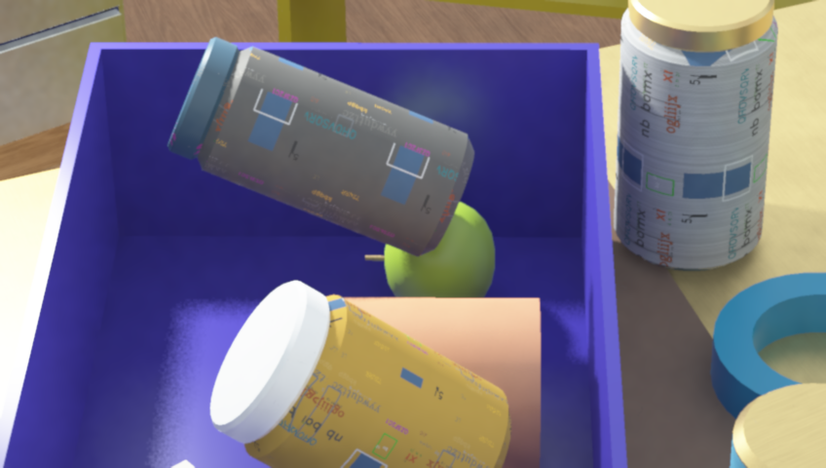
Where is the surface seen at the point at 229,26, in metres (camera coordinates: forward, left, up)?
(3.351, 0.237, 0.268)

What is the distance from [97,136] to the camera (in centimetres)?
131.5

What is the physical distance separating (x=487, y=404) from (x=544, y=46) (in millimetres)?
293

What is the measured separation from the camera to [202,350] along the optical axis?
1.309 m

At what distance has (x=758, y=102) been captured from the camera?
131.1 cm

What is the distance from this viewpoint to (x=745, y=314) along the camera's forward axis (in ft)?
4.242

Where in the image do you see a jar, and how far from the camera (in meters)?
(323, 147), 1.230 meters

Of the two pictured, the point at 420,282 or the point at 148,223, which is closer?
the point at 420,282

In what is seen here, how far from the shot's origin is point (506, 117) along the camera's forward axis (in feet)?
4.404

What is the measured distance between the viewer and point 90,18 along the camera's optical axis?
2.506 meters

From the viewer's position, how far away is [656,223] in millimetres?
1346

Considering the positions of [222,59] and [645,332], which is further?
[645,332]

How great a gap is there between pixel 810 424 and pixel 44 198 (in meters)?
0.512

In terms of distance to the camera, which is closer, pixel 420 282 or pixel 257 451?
pixel 257 451

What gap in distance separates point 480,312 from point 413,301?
0.033 m

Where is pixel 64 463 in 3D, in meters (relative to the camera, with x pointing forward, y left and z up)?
(1.214, 0.163, -0.107)

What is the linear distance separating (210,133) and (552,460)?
22.5cm

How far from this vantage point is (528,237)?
54.56 inches
